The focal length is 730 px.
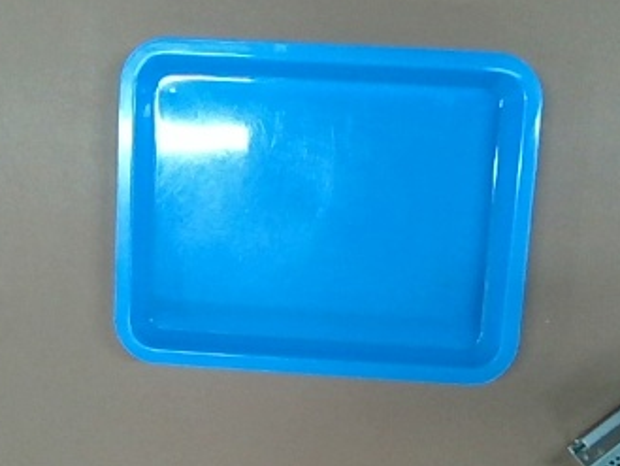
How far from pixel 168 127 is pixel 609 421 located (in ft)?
1.47

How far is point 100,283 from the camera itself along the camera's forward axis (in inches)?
24.56

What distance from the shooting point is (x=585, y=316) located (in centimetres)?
62.3

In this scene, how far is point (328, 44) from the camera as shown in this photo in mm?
611

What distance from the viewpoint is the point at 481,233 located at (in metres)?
0.62

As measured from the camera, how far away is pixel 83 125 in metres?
0.62

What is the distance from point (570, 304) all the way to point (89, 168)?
423mm

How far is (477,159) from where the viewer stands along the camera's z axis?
616 mm

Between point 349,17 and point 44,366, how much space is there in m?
0.40

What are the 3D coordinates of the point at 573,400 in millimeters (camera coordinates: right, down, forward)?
(227, 145, 628)

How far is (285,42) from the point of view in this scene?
2.006 ft

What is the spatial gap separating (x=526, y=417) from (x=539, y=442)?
25 millimetres

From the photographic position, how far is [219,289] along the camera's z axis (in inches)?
24.56

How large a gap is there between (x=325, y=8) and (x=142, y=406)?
0.37 m

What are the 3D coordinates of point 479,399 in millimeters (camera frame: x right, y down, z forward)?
(146, 144, 628)

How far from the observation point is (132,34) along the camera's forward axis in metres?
0.61

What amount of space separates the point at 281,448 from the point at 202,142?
0.896ft

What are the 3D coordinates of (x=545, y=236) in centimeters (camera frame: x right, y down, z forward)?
(19.6, 0.4, 62.0)
